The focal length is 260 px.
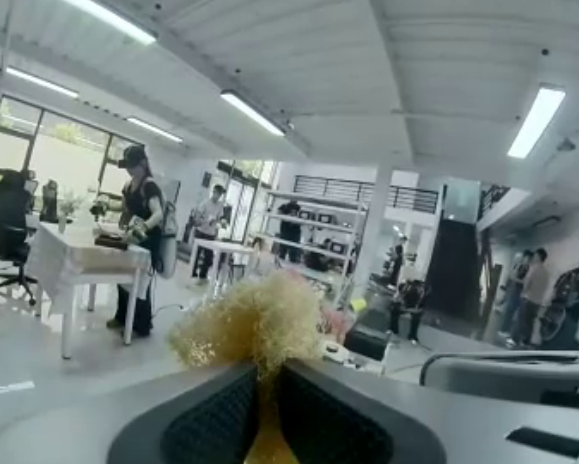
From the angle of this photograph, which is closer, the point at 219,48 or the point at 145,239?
the point at 145,239

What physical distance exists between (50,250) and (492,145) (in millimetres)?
4792

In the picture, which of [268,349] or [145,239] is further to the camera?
[145,239]

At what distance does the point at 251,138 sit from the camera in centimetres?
489.5

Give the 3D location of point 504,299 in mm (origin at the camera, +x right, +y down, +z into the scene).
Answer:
(4330, 1331, 4395)

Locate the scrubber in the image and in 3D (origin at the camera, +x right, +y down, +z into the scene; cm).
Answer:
(251, 320), at (-1.5, 3.6, 10.2)

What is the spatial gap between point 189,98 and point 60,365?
12.554 feet

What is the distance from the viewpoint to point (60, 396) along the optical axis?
97.5 cm

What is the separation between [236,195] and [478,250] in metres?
5.02

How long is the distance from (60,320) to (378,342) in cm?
240.1

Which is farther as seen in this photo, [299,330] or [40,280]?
[40,280]

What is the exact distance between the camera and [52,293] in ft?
4.05

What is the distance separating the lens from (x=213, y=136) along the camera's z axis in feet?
15.76

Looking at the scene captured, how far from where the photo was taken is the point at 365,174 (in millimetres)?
4679

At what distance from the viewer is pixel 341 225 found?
4.32 meters

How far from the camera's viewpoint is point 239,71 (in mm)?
2799

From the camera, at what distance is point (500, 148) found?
9.678 ft

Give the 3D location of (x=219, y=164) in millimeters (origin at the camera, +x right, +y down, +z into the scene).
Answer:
(-1403, -1378, 5014)
